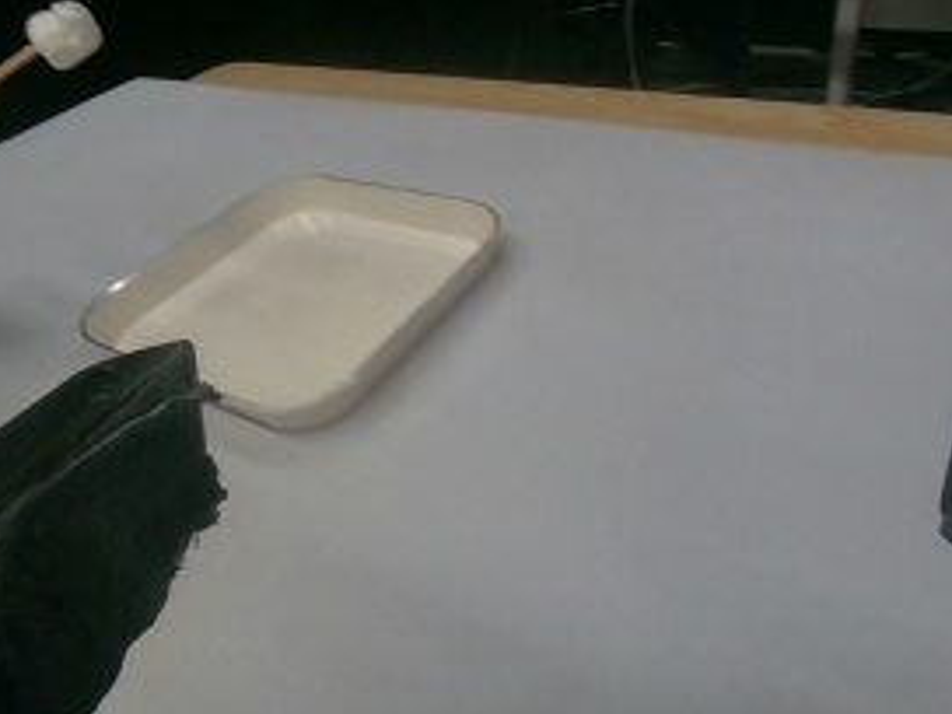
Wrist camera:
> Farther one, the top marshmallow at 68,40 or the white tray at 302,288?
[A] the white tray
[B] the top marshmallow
[A] the white tray
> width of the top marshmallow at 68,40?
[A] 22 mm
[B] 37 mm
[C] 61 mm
[A] 22 mm
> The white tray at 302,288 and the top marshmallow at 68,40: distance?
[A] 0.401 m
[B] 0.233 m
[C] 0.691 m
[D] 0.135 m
[D] 0.135 m
